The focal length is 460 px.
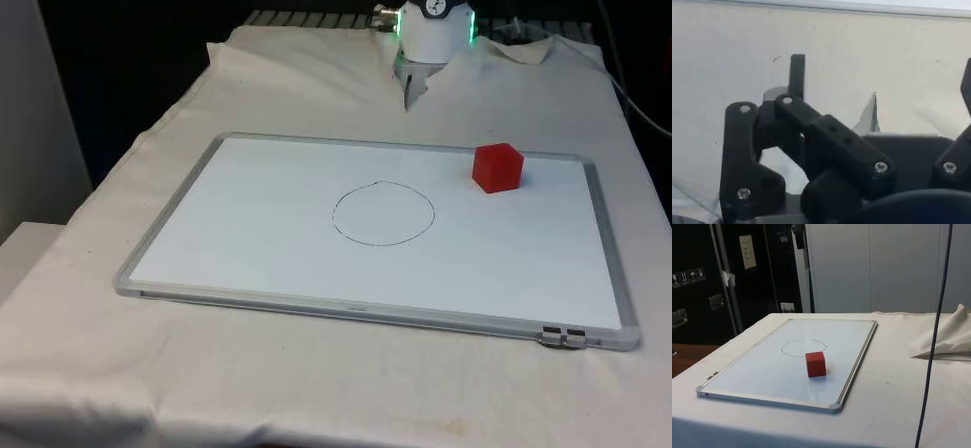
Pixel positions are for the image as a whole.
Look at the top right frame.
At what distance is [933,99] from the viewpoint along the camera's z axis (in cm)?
69.9

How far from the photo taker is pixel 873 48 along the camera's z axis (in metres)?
0.64

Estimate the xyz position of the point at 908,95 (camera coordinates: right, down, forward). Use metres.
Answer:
(0.131, -0.024, 0.696)

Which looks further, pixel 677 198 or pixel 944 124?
pixel 677 198

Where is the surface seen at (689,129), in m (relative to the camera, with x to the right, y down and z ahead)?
(-0.217, 0.029, 0.767)

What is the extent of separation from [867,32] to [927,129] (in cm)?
21.0

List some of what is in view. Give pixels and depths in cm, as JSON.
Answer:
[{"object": "white cloth", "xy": [721, 90], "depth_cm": 70.6}]

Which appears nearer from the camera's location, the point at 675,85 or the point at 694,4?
the point at 694,4

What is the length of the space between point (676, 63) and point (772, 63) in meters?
0.14

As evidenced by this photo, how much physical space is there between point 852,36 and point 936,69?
133 millimetres

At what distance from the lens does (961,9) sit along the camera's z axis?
58.9 centimetres

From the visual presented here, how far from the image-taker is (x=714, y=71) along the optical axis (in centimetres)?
68.0

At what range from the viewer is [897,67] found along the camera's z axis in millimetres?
661

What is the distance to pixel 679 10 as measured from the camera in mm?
610

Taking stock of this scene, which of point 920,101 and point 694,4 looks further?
point 920,101

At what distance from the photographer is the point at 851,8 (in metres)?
0.59

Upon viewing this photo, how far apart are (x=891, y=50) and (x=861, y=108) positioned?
11.5 cm

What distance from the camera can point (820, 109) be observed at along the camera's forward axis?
2.368 feet
